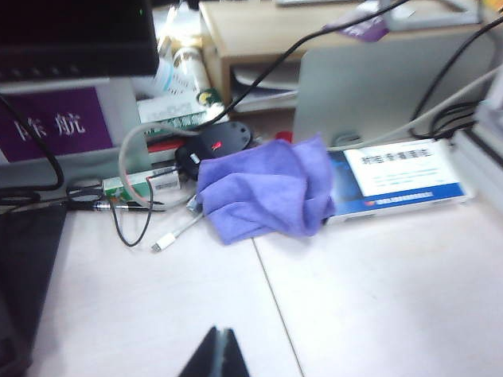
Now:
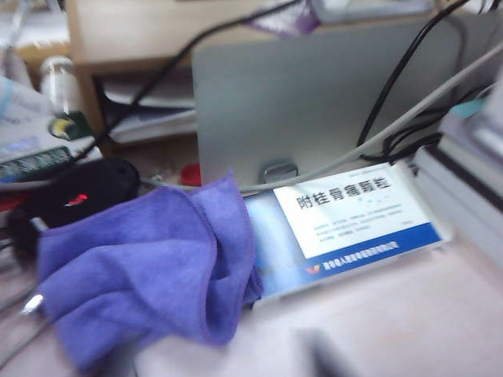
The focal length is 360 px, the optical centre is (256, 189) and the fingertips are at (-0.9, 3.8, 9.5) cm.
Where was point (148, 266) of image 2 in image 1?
[265, 187]
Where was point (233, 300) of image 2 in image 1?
[318, 211]
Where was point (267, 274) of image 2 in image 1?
[337, 203]
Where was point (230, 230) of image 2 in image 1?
[316, 171]
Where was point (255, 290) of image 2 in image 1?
[331, 210]
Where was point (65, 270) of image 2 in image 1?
[216, 184]
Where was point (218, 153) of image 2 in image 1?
[309, 122]
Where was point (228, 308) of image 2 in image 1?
[314, 216]
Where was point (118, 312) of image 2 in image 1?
[245, 213]
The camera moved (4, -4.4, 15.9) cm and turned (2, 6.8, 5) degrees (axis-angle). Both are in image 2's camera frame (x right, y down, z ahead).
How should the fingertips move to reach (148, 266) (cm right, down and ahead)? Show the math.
Match in image 1: (265, 187)
Lens distortion: small
Without the rotation = (265, 187) rotated by (-2, -6.8, -5) degrees = (223, 201)
Parallax in x = 223 - 148 = 75 px
Pixels from centre = 223 - 256 = -33 px
Depth = (focal length × move right - pixels from centre × move ahead) / parallax = (360 × 4 - (-33) × 15.9) / 75 = (1440 - (-524.7)) / 75 = 1964.7 / 75 = 26.2 cm
Right of the camera = (x - centre x) × depth / focal length = (148 - 256) × 26.2 / 360 = -7.9 cm
Down from the camera = (y - centre y) × depth / focal length = (266 - 189) × 26.2 / 360 = 5.6 cm
Offset = (right, down, depth) - fingertips = (-7.9, 5.6, 26.2) - (-0.9, 3.8, 9.5) = (-7.0, 1.8, 16.7) cm
Would the fingertips close on that exact spot? no
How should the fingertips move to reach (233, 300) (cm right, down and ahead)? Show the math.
Match in image 1: (318, 211)
Lens distortion: small
Without the rotation = (318, 211) rotated by (-2, -6.8, -5) degrees = (277, 220)
Parallax in y = 220 - 300 = -80 px
Pixels from centre = 220 - 189 = 31 px
Depth = (focal length × move down - pixels from centre × move ahead) / parallax = (360 × (-4.4) - 31 × 15.9) / (-80) = (-1584 - 492.9) / (-80) = -2076.9 / (-80) = 26.0 cm
Right of the camera = (x - centre x) × depth / focal length = (233 - 256) × 26.0 / 360 = -1.7 cm
Down from the camera = (y - centre y) × depth / focal length = (300 - 189) × 26.0 / 360 = 8.0 cm
Offset = (right, down, depth) - fingertips = (-1.7, 8.0, 26.0) - (-0.9, 3.8, 9.5) = (-0.8, 4.2, 16.5) cm
Would the fingertips close on that exact spot? no
